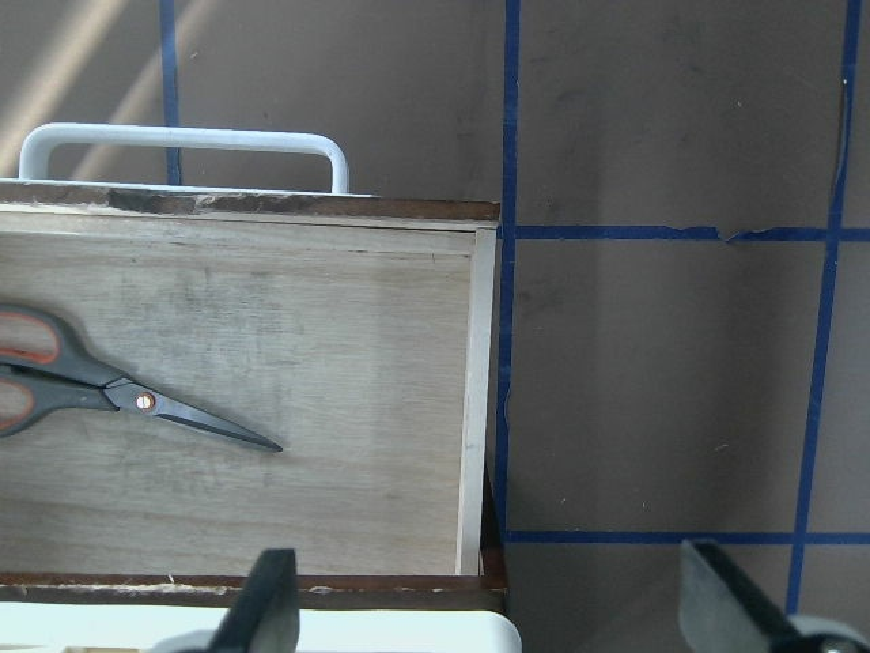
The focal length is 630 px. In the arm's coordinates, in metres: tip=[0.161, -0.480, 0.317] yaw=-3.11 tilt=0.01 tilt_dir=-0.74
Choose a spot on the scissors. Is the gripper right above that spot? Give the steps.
Scissors: at (56, 374)
Spot straight below the gripper: (465, 409)
Gap right in the picture ≈ -0.229 m
Gap up in the picture ≈ 0.017 m
Picture right, in the arm's axes = (cos(yaw), sin(yaw)) = (cos(-3.11), sin(-3.11)) = (-1.000, -0.032)
Picture up, in the arm's axes = (-sin(yaw), cos(yaw)) = (0.032, -1.000)
Move = gap right × picture right + gap up × picture up = -0.229 × (-1.000, -0.032) + 0.017 × (0.032, -1.000) = (0.230, -0.010) m
Target = tip + move = (0.161, -0.480) + (0.230, -0.010) = (0.391, -0.490) m
Distance to move = √(0.230² + (-0.010)²) = 0.230 m
Lined up (within 0.02 m)? 0.230 ≥ 0.02, so no
